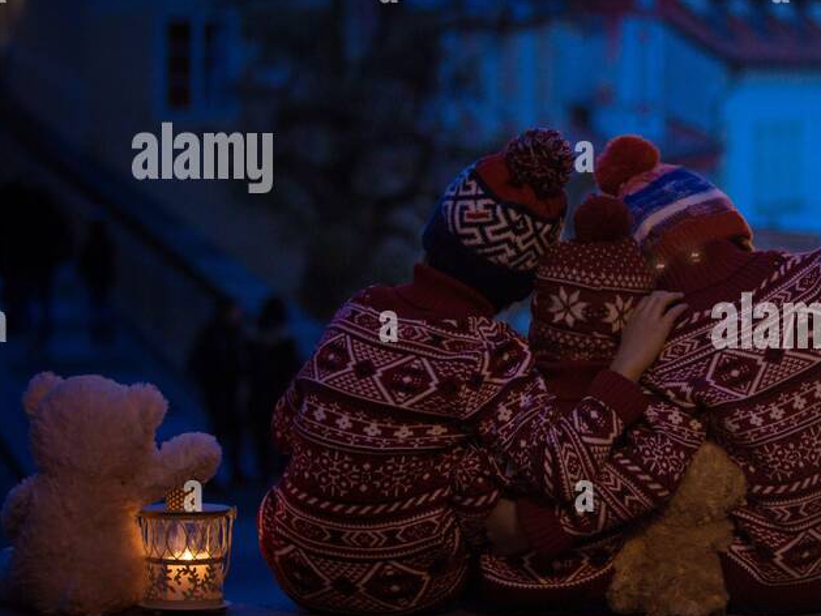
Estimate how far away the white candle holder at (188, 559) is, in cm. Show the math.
Endpoints: (187, 511), (187, 612)
Real size ≈ 27.2 cm
Size in pixels = 612 - 511 = 101 px
Focal length ≈ 2670 px
Distance = focal length · real size / size in pixels = 2670 · 27.2 / 101 = 719.0 cm
